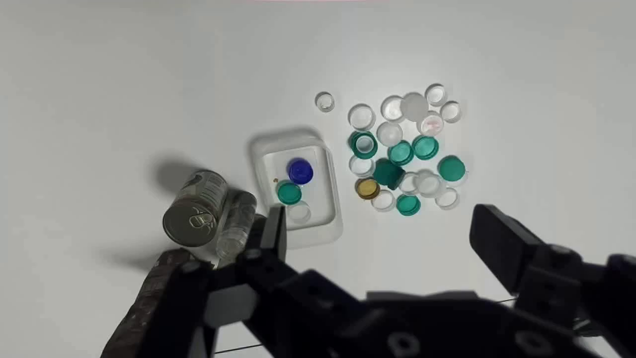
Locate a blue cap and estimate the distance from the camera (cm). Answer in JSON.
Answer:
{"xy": [300, 171], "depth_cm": 55.7}

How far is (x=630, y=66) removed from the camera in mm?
518

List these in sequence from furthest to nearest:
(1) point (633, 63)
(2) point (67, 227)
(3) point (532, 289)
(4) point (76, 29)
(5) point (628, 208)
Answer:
(5) point (628, 208) > (2) point (67, 227) > (1) point (633, 63) > (4) point (76, 29) > (3) point (532, 289)

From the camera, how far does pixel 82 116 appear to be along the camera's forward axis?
0.509 meters

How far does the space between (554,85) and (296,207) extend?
1.478ft

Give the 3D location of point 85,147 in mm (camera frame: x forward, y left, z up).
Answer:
(530, 355, 48)

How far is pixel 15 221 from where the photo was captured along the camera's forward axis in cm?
58.0

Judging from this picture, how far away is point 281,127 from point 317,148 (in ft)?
0.219

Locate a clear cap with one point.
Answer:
(299, 213)

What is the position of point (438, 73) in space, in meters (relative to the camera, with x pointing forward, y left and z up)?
(0.508, -0.188, 0.156)

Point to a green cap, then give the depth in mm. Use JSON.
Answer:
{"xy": [289, 193], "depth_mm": 573}

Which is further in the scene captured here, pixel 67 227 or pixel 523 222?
pixel 523 222

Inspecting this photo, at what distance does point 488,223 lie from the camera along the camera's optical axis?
0.476ft

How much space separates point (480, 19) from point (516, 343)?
0.522m

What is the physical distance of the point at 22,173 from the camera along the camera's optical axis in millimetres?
543

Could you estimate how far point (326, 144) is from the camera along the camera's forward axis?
1.796ft

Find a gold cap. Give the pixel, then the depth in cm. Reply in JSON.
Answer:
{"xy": [367, 188], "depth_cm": 58.3}

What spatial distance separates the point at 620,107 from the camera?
546 millimetres

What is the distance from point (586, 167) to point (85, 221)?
872mm

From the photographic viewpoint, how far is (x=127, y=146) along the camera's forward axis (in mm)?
533

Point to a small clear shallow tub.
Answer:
(328, 230)

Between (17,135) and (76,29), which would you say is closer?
(76,29)
